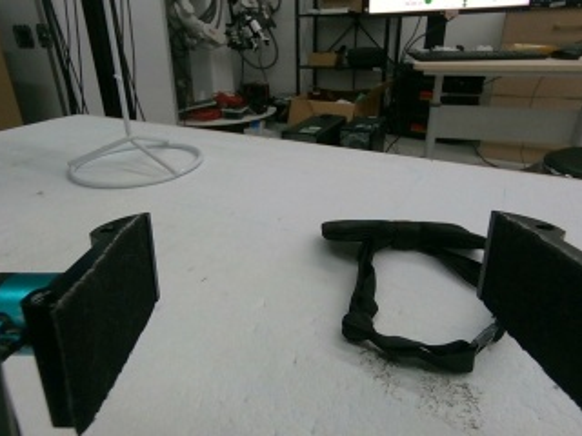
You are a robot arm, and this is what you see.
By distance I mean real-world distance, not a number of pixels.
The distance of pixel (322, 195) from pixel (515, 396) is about 21.1 cm.
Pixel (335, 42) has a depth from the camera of 322.7 cm.
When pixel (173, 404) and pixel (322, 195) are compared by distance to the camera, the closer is pixel (173, 404).
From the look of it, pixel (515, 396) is 15.7 cm from the camera.
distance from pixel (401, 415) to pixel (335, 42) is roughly 344.0 cm
